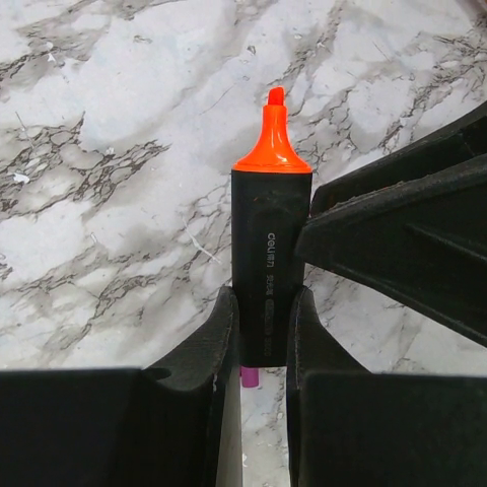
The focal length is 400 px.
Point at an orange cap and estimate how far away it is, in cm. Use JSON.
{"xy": [273, 154], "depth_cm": 12.9}
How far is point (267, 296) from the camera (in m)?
0.140
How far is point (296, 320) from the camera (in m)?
0.110
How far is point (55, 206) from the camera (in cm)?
24.9
